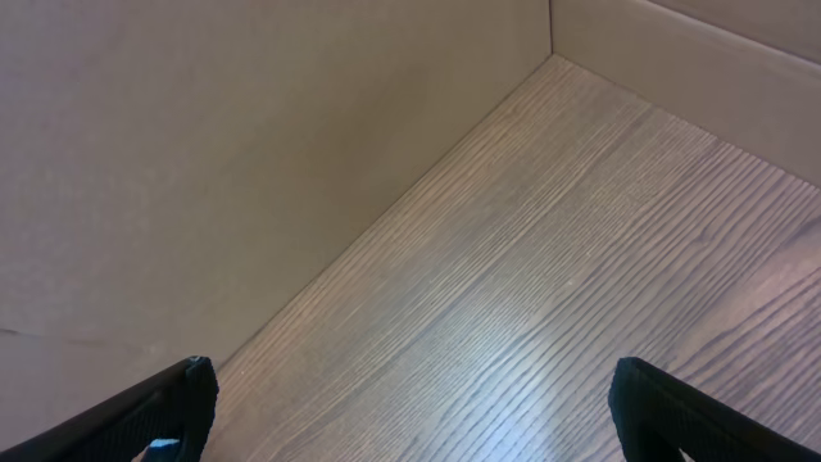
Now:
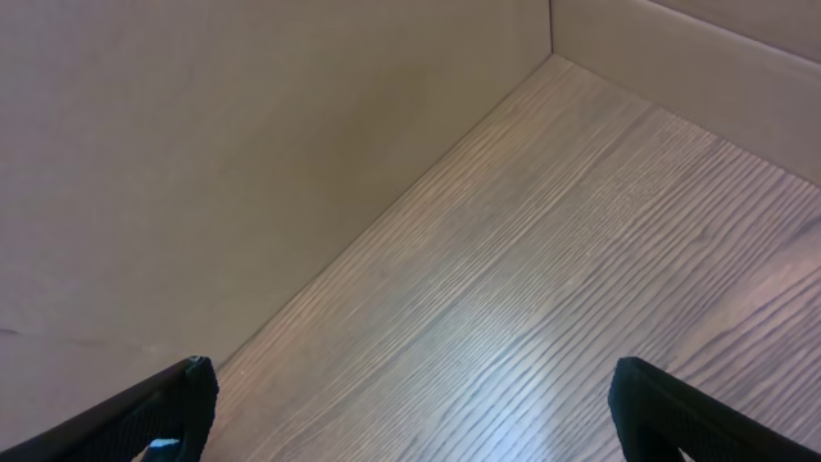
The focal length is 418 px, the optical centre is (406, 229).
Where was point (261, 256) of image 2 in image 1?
[261, 256]
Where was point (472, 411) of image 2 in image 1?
[472, 411]
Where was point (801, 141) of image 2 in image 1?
[800, 142]
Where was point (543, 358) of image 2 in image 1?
[543, 359]
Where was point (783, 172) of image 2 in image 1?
[782, 173]
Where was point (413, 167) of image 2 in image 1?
[413, 167]
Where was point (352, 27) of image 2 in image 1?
[352, 28]
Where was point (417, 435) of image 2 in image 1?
[417, 436]
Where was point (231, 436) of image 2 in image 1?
[231, 437]
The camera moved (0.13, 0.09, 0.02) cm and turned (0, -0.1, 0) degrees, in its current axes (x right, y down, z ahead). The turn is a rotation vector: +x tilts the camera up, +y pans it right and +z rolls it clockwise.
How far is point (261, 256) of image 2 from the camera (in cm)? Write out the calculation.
In image 1: (261, 256)
Lens distortion: small
Without the rotation = (261, 256) rotated by (0, 0.1, 0) degrees = (262, 256)
Shift in x = 262 − 261 = 1 px, too small to triangulate
Depth by eye ≈ 50.4 cm
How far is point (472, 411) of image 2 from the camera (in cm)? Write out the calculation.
In image 1: (472, 411)
Lens distortion: small
Without the rotation = (472, 411) rotated by (0, 0.1, 0) degrees = (473, 411)
Shift in x = 473 − 472 = 1 px, too small to triangulate
Depth by eye ≈ 46.4 cm
